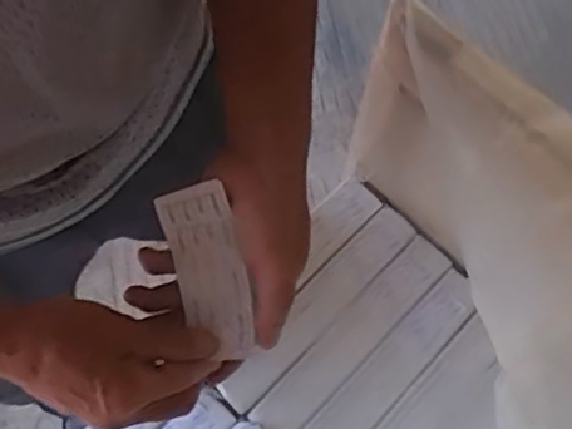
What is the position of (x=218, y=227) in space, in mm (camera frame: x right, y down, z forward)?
(-43, 8, 488)

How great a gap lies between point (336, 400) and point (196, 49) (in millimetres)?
488

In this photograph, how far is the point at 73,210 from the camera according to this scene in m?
0.548

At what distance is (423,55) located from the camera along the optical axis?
0.698m

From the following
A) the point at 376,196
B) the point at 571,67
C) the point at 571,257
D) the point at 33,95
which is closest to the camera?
the point at 33,95

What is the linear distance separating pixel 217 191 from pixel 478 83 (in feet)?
1.070

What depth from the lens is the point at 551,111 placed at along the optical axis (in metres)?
0.697

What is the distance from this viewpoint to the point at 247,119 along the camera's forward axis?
0.478 metres

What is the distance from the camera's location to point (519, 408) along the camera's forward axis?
2.455 ft

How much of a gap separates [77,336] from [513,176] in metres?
0.425

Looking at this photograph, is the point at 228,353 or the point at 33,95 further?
the point at 228,353

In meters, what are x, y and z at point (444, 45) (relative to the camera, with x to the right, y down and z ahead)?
(0.148, -0.157, 0.700)

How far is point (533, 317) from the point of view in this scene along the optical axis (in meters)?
0.724

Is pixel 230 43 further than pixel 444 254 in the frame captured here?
No

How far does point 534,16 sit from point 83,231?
1.448m

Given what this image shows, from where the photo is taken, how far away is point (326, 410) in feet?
2.937

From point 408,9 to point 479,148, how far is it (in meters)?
0.146

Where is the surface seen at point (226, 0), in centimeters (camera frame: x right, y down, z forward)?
(-3.8, -13.8, 48.9)

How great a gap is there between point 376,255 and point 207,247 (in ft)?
1.653

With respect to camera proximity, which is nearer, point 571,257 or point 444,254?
point 571,257

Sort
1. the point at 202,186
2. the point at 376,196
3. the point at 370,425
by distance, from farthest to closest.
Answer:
the point at 376,196 > the point at 370,425 > the point at 202,186

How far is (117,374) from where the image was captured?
0.441 metres

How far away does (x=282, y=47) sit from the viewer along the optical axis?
1.616 feet
